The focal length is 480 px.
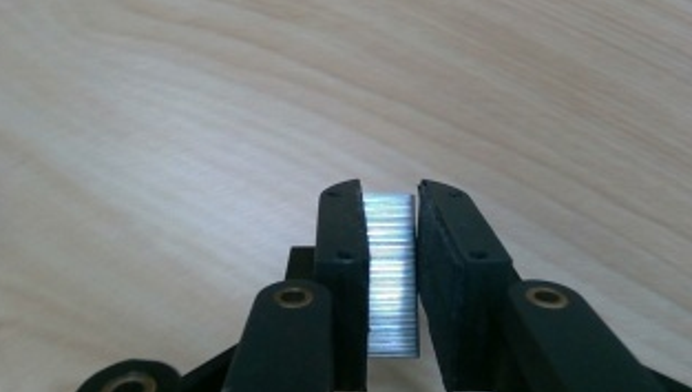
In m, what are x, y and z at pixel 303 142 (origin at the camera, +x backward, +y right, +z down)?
(-0.150, -0.013, -0.017)

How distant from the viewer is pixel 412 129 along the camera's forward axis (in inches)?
5.85

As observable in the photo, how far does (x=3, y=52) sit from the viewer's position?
17.3 cm

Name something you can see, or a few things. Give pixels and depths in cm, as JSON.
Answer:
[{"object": "small ridged silver metal block", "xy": [392, 269], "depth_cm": 9.7}]

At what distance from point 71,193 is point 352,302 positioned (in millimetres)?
114

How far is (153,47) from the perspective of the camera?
0.17 metres

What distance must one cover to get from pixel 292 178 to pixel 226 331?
0.155 feet

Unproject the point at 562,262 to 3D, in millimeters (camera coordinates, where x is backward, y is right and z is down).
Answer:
(-130, 59, 18)

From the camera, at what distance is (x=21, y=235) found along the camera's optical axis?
144 mm

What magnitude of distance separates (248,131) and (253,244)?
38 mm

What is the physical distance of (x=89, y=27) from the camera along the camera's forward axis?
0.17 meters

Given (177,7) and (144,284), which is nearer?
(144,284)

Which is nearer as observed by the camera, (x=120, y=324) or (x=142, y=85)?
(x=120, y=324)

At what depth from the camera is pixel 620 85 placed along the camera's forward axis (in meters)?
0.15

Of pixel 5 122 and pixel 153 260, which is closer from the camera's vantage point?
pixel 153 260

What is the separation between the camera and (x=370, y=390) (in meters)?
0.12

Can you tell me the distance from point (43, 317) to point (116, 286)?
0.02 metres

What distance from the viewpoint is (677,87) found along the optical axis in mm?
148
